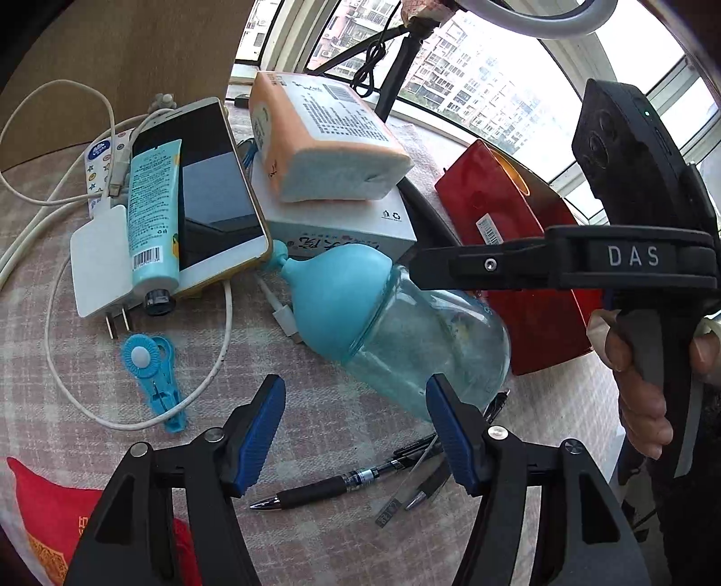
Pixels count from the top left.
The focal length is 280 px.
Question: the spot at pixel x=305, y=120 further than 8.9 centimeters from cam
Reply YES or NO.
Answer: YES

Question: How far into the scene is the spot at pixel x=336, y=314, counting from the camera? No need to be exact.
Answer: 12 centimeters

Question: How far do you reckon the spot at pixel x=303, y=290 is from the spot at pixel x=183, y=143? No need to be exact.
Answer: 12 centimeters

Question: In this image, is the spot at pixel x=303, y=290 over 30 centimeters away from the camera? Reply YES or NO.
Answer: NO

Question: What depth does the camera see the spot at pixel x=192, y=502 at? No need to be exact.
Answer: 4 centimeters

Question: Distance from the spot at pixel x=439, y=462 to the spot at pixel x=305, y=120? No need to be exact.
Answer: 23 centimeters

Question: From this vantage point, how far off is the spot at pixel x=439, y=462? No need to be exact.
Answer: 16 centimeters

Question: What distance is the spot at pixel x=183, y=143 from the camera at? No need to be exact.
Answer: 12 centimeters

